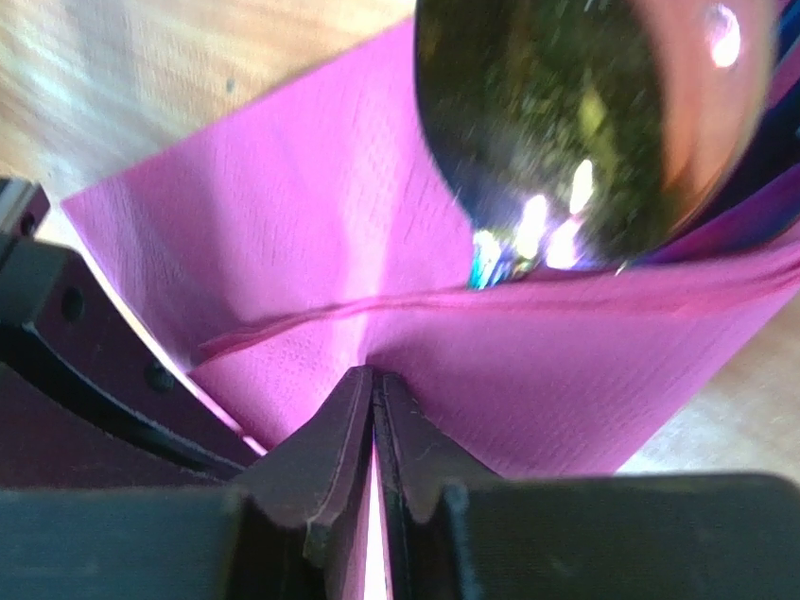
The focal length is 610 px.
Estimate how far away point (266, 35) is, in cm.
11.7
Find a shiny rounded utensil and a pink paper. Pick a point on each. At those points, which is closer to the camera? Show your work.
Shiny rounded utensil: pixel (595, 70), depth ≈ 7.6 cm
Pink paper: pixel (279, 238), depth ≈ 14.9 cm
Comparison: 7.6 < 14.9
Answer: shiny rounded utensil
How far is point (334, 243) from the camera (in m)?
0.137
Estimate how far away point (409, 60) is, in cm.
10.2
